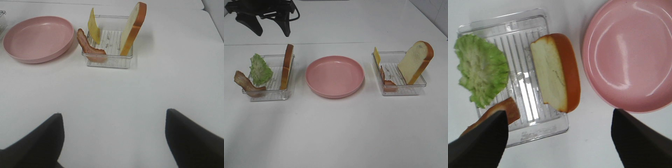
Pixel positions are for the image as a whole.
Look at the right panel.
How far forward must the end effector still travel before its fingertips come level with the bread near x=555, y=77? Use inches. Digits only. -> 4
